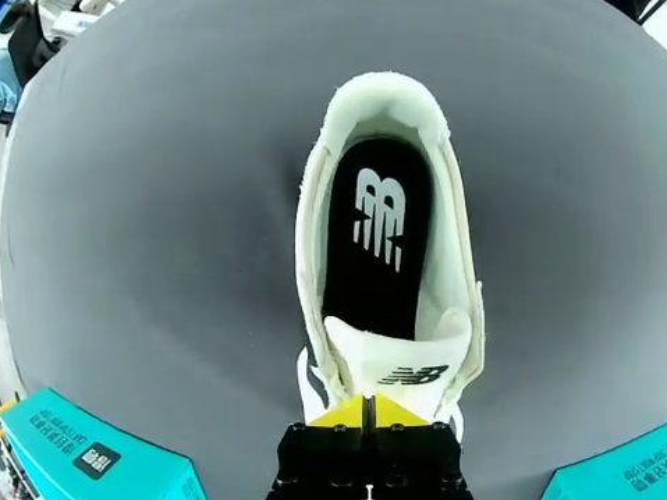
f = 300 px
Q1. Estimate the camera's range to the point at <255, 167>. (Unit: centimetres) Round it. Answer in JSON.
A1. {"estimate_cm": 22}

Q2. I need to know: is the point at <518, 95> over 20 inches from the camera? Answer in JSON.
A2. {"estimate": false}

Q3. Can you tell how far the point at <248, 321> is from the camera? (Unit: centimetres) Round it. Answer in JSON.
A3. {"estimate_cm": 22}

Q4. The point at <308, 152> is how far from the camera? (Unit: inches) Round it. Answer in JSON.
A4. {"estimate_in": 9}

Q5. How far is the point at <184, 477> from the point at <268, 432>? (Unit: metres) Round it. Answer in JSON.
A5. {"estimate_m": 0.13}

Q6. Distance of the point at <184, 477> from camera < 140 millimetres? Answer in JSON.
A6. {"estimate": false}

